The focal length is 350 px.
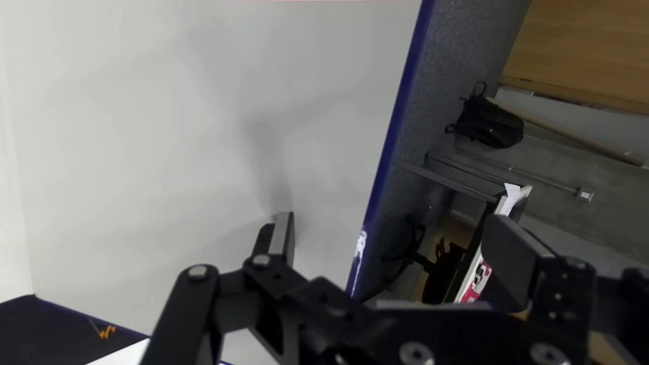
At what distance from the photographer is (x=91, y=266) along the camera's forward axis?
184mm

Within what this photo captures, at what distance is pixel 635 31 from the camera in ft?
9.159

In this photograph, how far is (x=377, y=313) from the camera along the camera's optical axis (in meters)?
0.086

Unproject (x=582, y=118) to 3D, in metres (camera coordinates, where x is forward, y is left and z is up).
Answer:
(2.968, -2.247, 0.544)

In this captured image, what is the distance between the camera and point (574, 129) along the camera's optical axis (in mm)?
2980

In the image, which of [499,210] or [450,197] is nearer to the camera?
[499,210]

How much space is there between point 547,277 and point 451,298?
6.795 ft

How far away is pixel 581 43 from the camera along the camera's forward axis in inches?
117.60

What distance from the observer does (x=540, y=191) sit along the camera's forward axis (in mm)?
2846

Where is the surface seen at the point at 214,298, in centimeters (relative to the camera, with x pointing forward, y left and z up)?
(9.7, 2.9, -3.3)

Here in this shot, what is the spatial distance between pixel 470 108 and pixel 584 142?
955 mm

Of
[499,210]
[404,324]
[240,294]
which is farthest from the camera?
[499,210]

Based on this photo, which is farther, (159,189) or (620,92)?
(620,92)

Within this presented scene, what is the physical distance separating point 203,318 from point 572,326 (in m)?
0.088

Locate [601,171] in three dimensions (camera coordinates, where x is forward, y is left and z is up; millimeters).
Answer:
(2666, -2162, 83)

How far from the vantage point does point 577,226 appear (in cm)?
271.2

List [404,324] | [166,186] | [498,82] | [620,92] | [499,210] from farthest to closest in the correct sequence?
[498,82]
[620,92]
[499,210]
[166,186]
[404,324]

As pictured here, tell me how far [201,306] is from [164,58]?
0.114m

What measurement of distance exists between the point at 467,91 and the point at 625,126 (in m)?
1.316

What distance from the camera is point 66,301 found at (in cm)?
19.4

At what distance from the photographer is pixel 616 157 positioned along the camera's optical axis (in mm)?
2701

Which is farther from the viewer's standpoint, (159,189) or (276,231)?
(159,189)

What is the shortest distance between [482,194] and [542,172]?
55.72 inches
